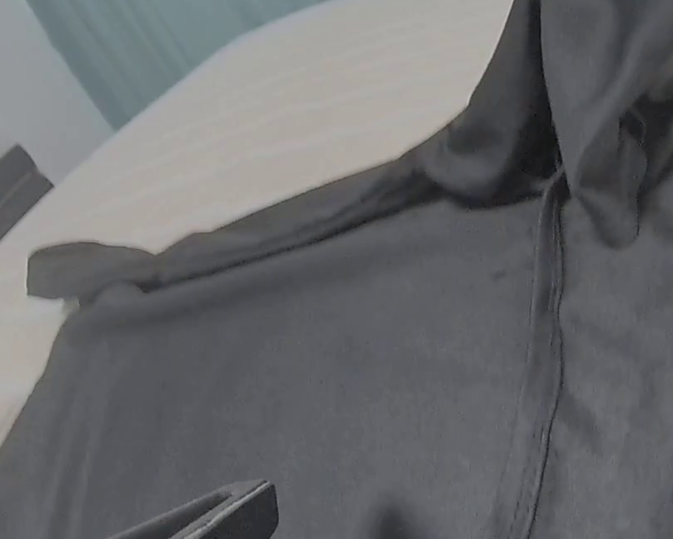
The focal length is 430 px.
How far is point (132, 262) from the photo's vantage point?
0.30 meters

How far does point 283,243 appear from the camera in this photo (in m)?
0.24

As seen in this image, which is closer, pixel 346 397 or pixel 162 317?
pixel 346 397

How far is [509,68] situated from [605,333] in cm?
10.3

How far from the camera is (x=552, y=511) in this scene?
0.308ft

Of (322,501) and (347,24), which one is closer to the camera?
(322,501)

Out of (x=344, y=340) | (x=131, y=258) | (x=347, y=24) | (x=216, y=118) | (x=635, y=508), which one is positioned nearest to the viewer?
(x=635, y=508)

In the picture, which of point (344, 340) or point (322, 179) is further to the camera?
point (322, 179)

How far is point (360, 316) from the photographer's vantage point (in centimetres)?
17.9

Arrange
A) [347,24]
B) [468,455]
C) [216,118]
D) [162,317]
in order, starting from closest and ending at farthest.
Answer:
[468,455]
[162,317]
[216,118]
[347,24]

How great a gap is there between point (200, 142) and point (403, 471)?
0.46 metres

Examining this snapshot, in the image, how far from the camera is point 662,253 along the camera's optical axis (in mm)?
126

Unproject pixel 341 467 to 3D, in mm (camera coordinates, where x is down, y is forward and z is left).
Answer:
(65, 136, 1)

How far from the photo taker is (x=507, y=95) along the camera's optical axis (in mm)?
149

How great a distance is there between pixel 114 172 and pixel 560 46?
65.4 centimetres

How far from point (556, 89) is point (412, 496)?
13.4 cm

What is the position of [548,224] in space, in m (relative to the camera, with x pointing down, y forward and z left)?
(-0.018, 0.152, -0.081)

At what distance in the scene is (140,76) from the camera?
2.03 m

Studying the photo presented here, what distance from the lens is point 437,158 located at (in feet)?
0.61

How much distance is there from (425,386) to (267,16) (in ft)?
5.86

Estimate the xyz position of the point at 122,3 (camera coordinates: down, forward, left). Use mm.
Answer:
(-1152, 1745, 1024)

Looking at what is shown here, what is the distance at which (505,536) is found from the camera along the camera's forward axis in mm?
96

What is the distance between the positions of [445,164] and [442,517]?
0.14 m
